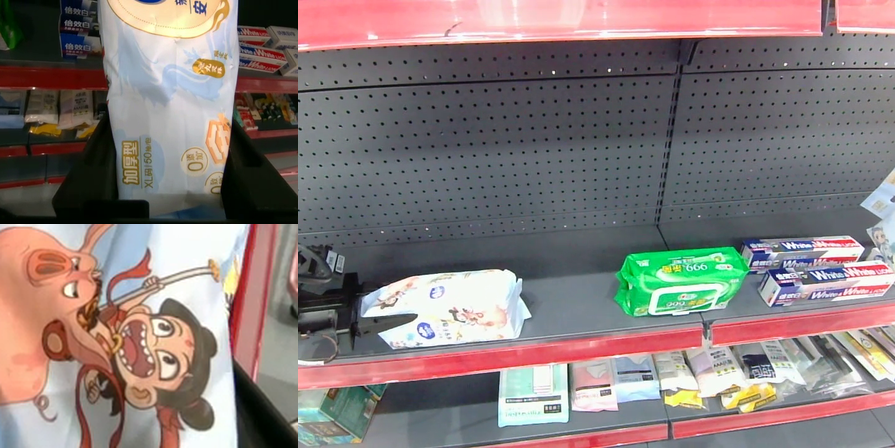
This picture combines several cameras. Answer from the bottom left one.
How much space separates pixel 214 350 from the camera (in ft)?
0.28

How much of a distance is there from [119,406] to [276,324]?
4.358ft

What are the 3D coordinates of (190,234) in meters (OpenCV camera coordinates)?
(0.008, -0.021, 0.099)

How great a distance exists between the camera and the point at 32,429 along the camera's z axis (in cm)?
7.8

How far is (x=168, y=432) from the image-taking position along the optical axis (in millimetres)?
77

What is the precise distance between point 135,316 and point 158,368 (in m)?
0.01

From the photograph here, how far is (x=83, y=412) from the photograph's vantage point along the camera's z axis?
0.08m

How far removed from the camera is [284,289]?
1.43 metres

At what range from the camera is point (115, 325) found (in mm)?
85

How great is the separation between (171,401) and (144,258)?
30 millimetres

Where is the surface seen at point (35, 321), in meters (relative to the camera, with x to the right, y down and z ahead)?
(-0.022, -0.003, 0.087)

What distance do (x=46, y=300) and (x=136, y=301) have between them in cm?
1.7

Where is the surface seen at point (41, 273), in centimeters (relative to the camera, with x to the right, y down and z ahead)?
(-2.2, -1.2, 9.1)

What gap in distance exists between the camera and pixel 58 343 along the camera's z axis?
3.35 inches

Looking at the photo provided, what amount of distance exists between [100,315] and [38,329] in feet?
0.04

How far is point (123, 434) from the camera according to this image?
77mm

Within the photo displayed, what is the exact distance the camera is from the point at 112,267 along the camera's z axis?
9.2 cm

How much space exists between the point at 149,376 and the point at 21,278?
3.3 centimetres
